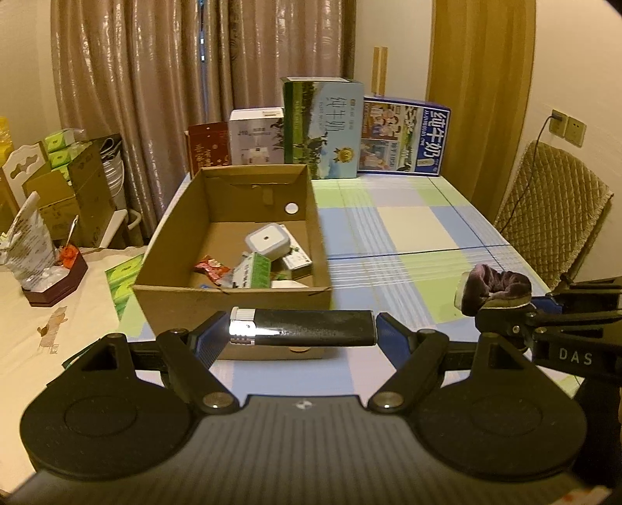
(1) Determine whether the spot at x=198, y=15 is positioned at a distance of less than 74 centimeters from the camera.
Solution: no
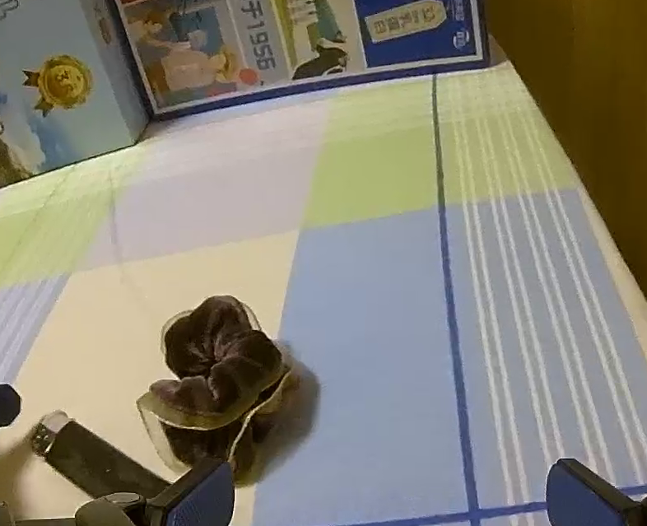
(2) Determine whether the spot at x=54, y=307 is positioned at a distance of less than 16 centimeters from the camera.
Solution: no
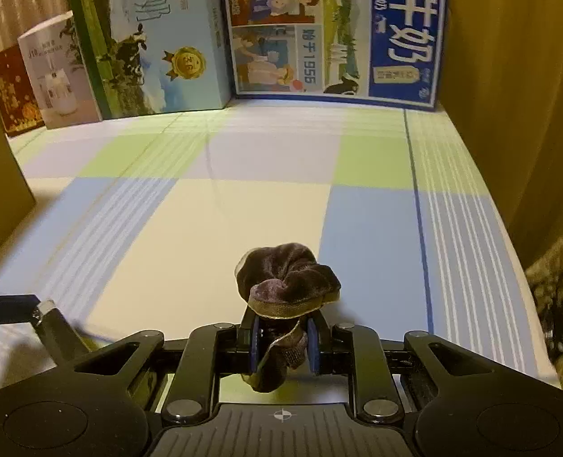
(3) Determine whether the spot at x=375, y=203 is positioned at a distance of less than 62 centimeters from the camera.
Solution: yes
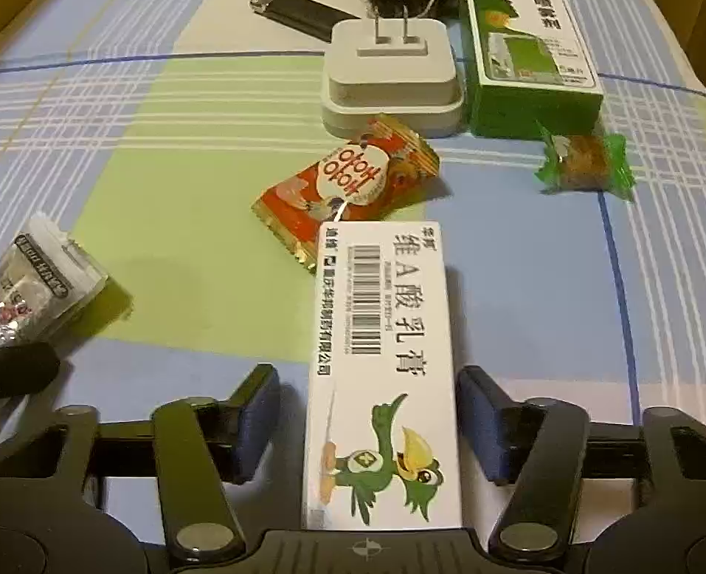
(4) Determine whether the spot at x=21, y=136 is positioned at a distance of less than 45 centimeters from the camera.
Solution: yes
